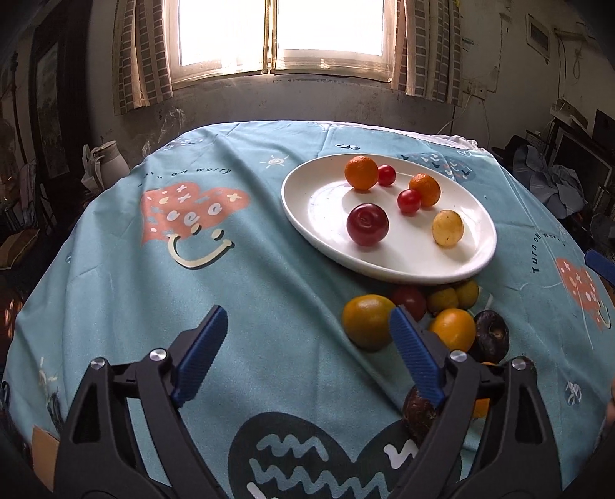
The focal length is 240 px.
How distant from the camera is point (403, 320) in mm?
98

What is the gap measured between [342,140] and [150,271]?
0.453 metres

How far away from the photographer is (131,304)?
160mm

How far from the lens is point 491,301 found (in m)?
0.171

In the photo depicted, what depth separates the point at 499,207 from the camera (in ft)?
0.940

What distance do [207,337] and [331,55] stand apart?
1.120m

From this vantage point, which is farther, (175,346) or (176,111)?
(176,111)

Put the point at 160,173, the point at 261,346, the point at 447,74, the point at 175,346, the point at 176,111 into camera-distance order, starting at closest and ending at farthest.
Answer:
the point at 175,346 < the point at 261,346 < the point at 160,173 < the point at 447,74 < the point at 176,111

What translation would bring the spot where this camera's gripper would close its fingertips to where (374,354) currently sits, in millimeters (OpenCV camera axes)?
(48, 44, 18)

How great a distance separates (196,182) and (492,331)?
0.385m

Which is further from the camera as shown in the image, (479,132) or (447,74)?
(479,132)

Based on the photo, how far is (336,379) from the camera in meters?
0.137

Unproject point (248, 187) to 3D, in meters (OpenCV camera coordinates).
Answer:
(-0.076, -0.073, 0.293)

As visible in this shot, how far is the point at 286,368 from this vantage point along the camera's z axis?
0.141 meters

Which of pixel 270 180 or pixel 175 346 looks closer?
pixel 175 346

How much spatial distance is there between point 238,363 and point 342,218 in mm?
183

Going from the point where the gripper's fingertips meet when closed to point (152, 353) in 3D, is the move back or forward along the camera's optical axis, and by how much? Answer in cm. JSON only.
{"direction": "back", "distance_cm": 6.4}

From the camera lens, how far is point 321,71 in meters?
0.824

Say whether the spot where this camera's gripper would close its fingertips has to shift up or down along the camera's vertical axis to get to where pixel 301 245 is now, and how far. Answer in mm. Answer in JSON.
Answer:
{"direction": "up", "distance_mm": 33}

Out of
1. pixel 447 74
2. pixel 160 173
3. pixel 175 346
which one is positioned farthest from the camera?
pixel 447 74

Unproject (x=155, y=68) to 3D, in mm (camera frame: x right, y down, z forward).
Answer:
(-670, -772, 659)

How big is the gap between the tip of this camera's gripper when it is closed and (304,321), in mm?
44

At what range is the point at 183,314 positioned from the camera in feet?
0.532

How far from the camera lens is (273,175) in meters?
0.323

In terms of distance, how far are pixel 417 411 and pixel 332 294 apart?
0.365 feet

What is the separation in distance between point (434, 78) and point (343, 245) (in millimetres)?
925

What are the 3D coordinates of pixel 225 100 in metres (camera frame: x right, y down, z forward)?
(-0.381, -0.661, 0.897)
